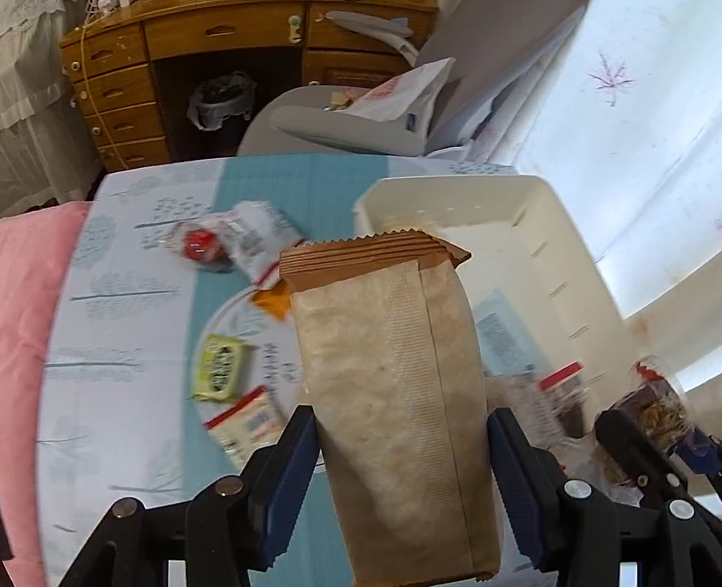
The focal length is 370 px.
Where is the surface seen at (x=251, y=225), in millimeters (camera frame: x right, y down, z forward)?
(-113, -70, 366)

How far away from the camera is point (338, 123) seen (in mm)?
513

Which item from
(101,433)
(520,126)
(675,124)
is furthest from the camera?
(520,126)

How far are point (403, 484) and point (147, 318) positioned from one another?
14.69 inches

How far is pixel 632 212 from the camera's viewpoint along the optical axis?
1.066ft

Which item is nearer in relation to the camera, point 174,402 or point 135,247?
point 174,402

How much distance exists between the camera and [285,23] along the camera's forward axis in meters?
0.831

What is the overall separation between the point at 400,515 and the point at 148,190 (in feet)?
1.735

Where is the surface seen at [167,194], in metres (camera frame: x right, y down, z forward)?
(-0.272, -0.140, 0.458)

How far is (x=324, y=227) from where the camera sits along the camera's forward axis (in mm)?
450

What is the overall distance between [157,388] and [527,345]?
393 mm

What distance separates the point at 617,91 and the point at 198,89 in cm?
149.7

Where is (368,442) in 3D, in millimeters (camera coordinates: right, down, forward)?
(2, 44, 105)

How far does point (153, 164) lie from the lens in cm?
122.6

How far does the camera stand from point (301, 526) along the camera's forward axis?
29.0 cm

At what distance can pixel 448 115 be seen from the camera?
59.6cm

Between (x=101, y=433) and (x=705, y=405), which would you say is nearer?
(x=705, y=405)

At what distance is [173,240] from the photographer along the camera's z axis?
39.6 cm

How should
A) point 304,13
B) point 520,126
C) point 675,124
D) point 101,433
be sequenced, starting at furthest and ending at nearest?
point 304,13 → point 520,126 → point 101,433 → point 675,124

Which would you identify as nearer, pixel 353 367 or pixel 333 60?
pixel 353 367

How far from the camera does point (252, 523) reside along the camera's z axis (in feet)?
0.218

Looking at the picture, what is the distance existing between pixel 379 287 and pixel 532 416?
22.7 centimetres

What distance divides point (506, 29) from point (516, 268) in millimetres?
422
